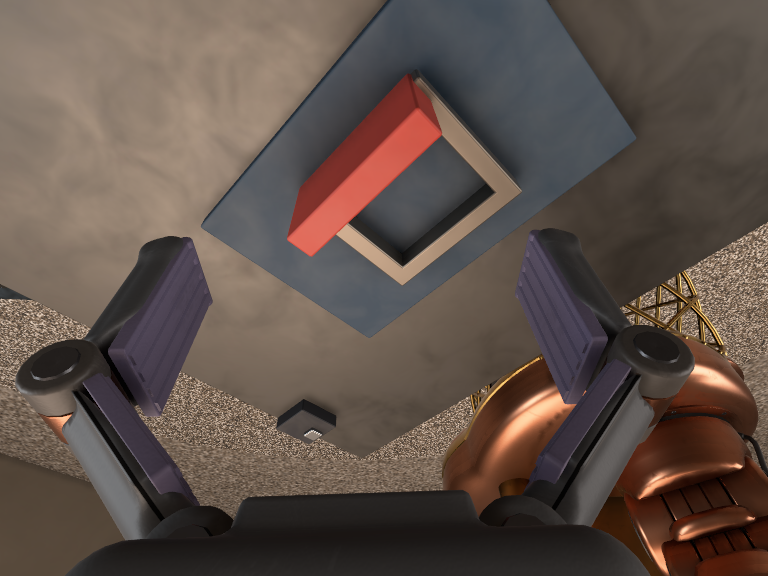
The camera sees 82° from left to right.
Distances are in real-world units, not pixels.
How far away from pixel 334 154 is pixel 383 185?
7.4cm

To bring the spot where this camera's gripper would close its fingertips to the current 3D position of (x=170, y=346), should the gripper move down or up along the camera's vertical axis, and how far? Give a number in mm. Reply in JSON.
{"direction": "down", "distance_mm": 22}

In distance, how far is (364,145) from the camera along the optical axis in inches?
11.05

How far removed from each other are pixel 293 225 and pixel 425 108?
11.4 centimetres

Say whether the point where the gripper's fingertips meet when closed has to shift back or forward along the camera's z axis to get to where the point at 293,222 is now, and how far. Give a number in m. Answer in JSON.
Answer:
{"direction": "forward", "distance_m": 0.170}

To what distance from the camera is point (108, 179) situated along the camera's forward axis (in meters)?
0.37

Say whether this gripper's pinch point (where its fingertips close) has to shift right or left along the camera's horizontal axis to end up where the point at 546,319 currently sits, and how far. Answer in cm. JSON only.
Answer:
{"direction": "right", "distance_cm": 5.0}

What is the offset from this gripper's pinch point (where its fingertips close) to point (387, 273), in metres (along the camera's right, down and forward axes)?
(0.009, -0.006, 0.254)

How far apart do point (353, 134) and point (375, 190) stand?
0.07 metres

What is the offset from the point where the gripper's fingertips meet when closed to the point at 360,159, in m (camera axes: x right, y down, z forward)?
(-0.008, -0.071, 0.134)

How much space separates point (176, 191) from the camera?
37.4cm

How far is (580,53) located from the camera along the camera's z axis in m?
0.30

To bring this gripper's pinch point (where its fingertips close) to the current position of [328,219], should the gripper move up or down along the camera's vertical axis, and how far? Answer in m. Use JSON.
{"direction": "up", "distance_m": 0.037}

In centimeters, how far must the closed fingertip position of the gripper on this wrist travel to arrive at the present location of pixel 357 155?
16.3

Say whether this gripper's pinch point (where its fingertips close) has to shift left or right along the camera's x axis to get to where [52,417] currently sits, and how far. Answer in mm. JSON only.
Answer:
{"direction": "left", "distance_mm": 60}

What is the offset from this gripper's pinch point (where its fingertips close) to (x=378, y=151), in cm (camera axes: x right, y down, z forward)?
(0.3, -7.2, 12.3)

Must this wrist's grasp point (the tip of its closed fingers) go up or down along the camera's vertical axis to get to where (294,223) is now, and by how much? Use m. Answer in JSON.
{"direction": "up", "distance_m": 0.037}

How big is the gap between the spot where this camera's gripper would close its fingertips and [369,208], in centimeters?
24.5

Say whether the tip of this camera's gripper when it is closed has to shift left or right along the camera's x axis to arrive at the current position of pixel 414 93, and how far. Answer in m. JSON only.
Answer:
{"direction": "right", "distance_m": 0.024}

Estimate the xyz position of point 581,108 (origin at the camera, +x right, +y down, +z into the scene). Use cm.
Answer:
(14.5, -13.1, 32.6)
